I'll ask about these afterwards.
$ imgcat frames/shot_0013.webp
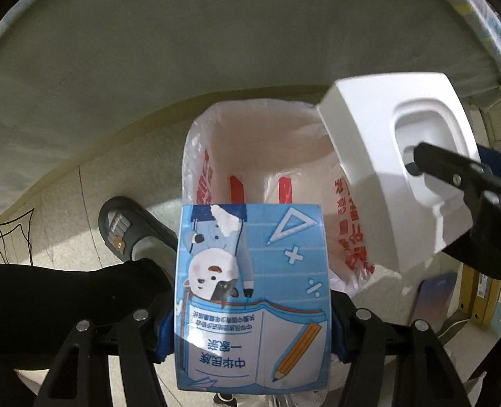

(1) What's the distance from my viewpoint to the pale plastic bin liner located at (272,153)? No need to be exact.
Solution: Roughly 34 centimeters.
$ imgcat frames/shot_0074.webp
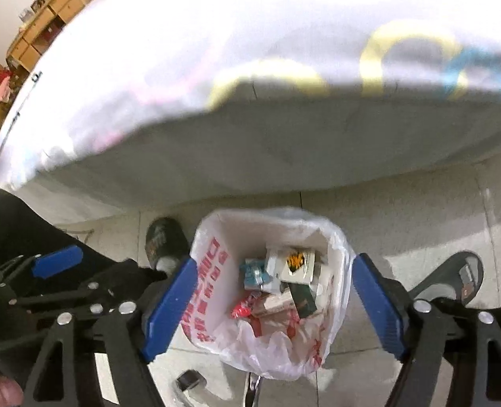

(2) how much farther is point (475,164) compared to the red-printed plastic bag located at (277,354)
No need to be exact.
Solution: By about 14 centimeters.
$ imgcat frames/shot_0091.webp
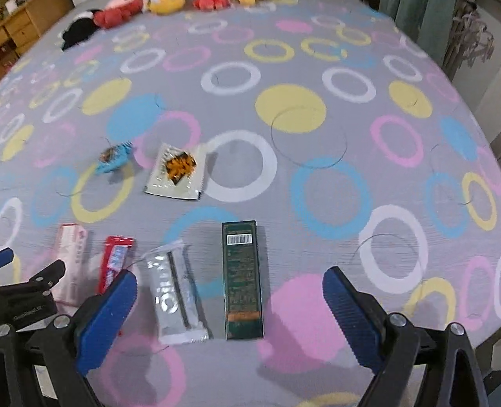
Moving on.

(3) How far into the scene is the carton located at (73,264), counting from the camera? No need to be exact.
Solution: Roughly 22 centimeters.
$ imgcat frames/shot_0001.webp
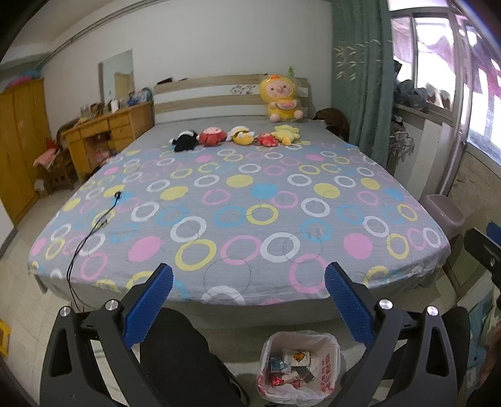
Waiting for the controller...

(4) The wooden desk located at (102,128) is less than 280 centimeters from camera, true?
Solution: Yep.
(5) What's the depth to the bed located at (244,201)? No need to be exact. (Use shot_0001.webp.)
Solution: Somewhere near 66 centimeters.
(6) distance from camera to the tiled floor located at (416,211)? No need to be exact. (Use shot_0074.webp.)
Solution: 48 centimeters from the camera.
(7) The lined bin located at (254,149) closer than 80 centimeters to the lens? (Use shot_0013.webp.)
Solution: Yep.
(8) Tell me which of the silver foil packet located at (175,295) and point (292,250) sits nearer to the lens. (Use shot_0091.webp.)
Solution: That would be the silver foil packet located at (175,295).
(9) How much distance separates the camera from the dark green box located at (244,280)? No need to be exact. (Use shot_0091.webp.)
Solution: That's 22 centimeters.
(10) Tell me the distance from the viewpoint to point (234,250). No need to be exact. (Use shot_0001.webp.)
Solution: Roughly 48 centimeters.
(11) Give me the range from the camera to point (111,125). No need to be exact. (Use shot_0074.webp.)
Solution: It's roughly 20 centimeters from the lens.
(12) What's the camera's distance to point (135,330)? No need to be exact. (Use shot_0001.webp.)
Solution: Somewhere near 6 centimeters.
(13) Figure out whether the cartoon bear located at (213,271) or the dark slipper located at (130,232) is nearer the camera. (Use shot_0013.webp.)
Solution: The cartoon bear is closer to the camera.
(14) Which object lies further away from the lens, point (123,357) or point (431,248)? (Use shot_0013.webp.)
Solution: The more distant is point (431,248).
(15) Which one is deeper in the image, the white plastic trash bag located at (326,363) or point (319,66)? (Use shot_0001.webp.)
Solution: Point (319,66) is further away.
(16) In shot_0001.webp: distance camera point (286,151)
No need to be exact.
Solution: Roughly 108 centimeters.
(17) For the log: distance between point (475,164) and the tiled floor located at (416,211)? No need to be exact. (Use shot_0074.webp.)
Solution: It's about 25 centimeters.
